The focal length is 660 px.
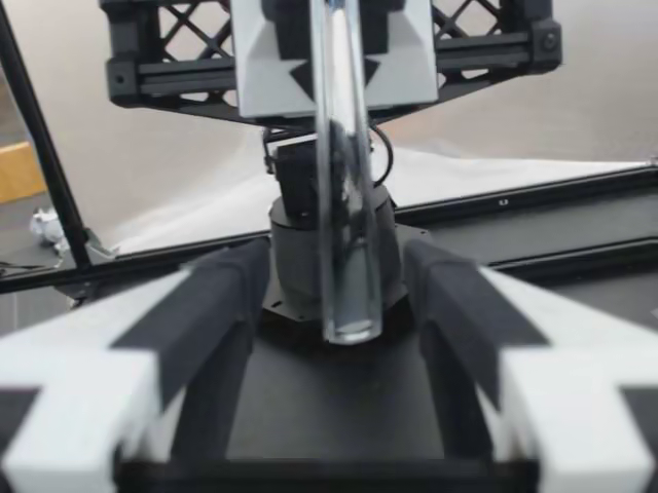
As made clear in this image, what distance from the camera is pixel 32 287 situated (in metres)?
0.82

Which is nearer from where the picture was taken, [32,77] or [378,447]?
[378,447]

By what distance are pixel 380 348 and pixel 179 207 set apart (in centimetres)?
39.0

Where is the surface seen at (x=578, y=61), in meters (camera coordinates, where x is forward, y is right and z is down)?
(0.802, 0.309, -0.240)

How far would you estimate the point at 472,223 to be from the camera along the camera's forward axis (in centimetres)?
78.1

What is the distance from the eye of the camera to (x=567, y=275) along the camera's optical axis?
639 mm

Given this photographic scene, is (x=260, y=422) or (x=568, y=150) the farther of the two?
(x=568, y=150)

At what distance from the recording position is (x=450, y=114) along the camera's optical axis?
857 millimetres

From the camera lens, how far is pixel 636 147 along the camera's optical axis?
0.84 metres

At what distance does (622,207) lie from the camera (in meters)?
0.75

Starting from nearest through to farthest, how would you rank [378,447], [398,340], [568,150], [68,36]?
[378,447], [398,340], [68,36], [568,150]

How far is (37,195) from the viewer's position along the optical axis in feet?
11.81

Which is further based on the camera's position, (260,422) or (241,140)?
(241,140)

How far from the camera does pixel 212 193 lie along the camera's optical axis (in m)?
0.86

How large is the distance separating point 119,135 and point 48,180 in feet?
0.32

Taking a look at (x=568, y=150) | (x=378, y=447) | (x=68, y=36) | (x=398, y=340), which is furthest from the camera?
(x=568, y=150)

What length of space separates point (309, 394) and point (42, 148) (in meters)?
0.44

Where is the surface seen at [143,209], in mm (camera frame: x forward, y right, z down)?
(834, -233, -60)

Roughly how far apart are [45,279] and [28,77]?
24.7cm

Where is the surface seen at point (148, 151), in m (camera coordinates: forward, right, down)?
(0.807, -0.219, -0.129)

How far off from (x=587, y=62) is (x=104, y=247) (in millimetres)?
643

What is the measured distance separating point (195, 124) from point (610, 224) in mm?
500

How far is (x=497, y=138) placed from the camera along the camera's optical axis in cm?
86.2
